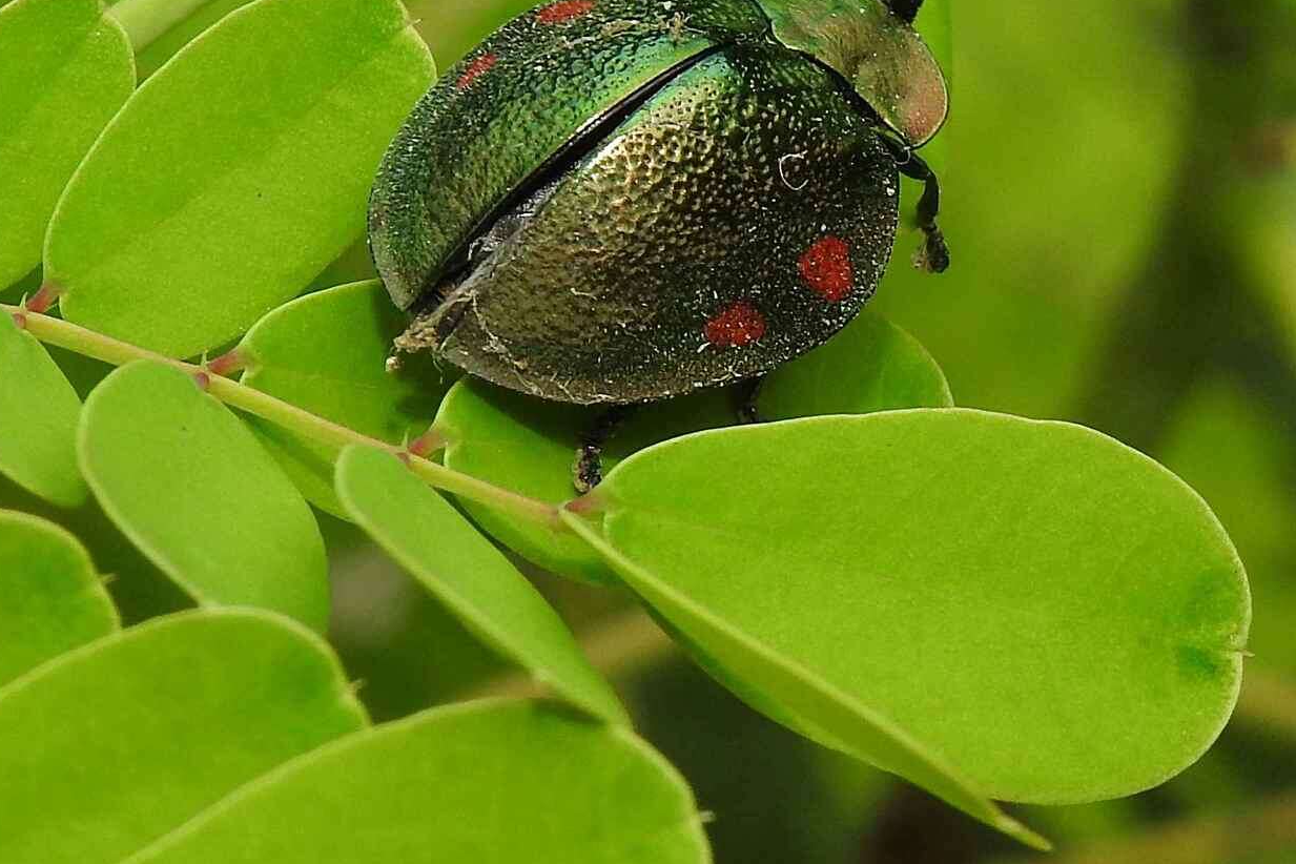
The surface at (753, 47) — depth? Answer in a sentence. Relative to the camera, the surface at (753, 47) sits at a depth of 2.3 in.
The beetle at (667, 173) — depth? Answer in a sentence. Relative to the camera, the beetle at (667, 173) sits at a depth of 2.2 in.
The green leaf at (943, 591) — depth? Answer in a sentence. Relative to the camera, the green leaf at (943, 591) sits at a depth of 1.9 in.
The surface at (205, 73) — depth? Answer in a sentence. Relative to the camera, the surface at (205, 73) sits at a depth of 2.1 in.
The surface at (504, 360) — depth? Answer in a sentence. Relative to the camera, the surface at (504, 360) sits at a depth of 2.1 in.
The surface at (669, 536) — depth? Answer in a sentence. Relative to the camera, the surface at (669, 536) sits at a depth of 1.9 in.
